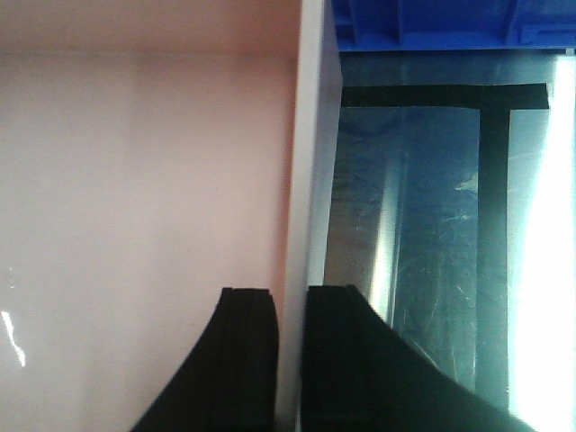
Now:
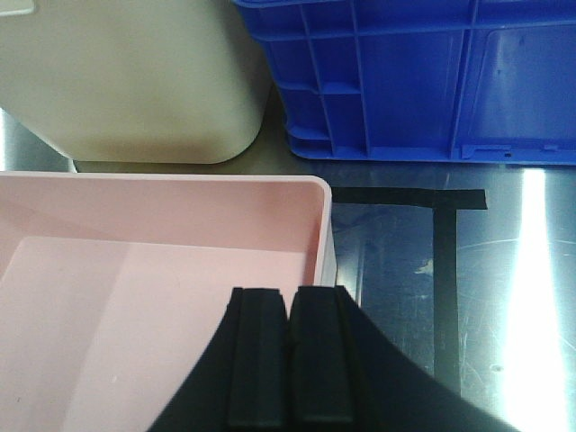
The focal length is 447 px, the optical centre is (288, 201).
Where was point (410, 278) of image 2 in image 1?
[450, 195]
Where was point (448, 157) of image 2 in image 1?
[503, 42]
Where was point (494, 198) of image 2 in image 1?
[559, 94]
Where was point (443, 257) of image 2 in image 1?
[491, 169]
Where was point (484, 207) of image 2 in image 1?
[545, 106]
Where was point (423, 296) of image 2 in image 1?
[465, 217]
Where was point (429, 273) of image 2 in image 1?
[473, 188]
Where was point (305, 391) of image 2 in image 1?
on the gripper
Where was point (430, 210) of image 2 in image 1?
[476, 111]
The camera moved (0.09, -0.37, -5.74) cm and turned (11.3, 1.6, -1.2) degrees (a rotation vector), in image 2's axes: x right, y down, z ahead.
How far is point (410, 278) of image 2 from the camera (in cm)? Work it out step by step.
Same point in image 1: (450, 195)
Lens distortion: small
Corrected for the turn = (450, 195) rotated by (-11.3, -1.6, 1.2) degrees = (438, 287)
Shift in x = 438 - 410 = 28 px
Pixels from centre = 438 - 288 = 150 px
Depth = (focal length * move right - pixels from centre * move ahead) / shift = (447 * 0.09 - 150 * (-5.74)) / 28 = (40.23 - (-861)) / 28 = 901.23 / 28 = 32.2 cm
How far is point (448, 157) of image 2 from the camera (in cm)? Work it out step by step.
Same point in image 1: (503, 42)
Lens distortion: small
Corrected for the turn = (503, 42) rotated by (-11.3, -1.6, 1.2) degrees = (480, 141)
Shift in x = 480 - 448 = 32 px
Pixels from centre = 480 - 288 = 192 px
Depth = (focal length * move right - pixels from centre * move ahead) / shift = (447 * 0.09 - 192 * (-5.74)) / 32 = (40.23 - (-1102.08)) / 32 = 1142.31 / 32 = 35.7 cm
